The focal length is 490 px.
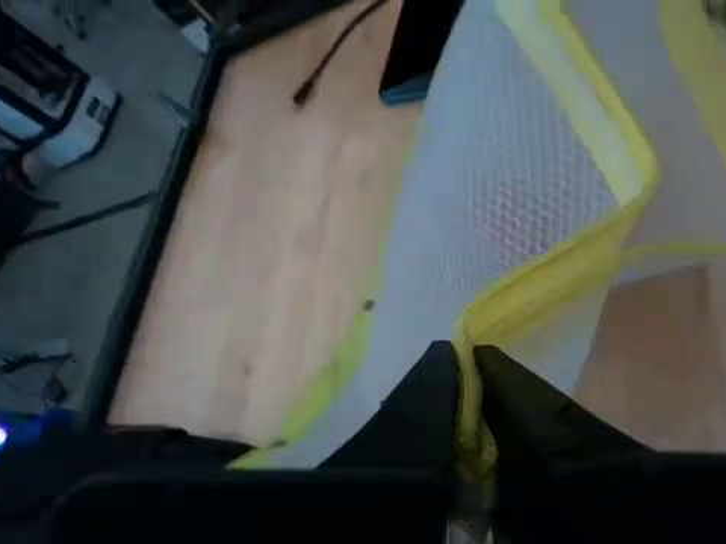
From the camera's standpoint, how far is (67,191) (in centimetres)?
320.2

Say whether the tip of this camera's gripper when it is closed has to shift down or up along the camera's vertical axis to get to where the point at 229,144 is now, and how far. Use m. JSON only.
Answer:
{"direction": "up", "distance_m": 0.160}

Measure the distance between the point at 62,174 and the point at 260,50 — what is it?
3.330 metres

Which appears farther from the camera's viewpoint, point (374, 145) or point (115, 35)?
point (115, 35)

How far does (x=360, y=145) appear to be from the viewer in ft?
1.413

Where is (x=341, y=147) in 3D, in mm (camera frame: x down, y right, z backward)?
(-112, -19, -444)

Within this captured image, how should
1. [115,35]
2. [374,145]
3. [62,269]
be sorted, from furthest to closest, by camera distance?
[115,35]
[62,269]
[374,145]

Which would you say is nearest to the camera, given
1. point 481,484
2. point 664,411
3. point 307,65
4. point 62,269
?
point 481,484

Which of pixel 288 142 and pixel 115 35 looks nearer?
pixel 288 142

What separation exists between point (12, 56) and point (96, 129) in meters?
0.554

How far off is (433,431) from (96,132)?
3724mm

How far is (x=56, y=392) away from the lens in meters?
2.257

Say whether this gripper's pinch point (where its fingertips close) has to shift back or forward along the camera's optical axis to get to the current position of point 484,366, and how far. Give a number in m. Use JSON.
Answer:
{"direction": "back", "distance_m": 0.023}

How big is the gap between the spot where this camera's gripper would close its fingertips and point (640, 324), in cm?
18.5

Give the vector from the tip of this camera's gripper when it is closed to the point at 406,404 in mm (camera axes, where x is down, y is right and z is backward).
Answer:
(0, -13, 36)

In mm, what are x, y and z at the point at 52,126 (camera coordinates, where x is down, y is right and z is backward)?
(-894, -1894, -3158)

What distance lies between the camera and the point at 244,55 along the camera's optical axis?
62.6cm

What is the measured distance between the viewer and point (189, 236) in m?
0.517

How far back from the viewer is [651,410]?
0.225 m

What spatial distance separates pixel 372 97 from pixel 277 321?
22.0 cm

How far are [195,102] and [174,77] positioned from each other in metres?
2.811

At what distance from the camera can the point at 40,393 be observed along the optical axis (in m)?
2.315

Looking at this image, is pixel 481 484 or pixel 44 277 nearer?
pixel 481 484

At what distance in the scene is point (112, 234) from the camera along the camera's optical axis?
2603 millimetres

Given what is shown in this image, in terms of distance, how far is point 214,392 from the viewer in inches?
15.78

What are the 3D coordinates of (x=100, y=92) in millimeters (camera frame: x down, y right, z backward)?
(-1177, -1713, -3362)
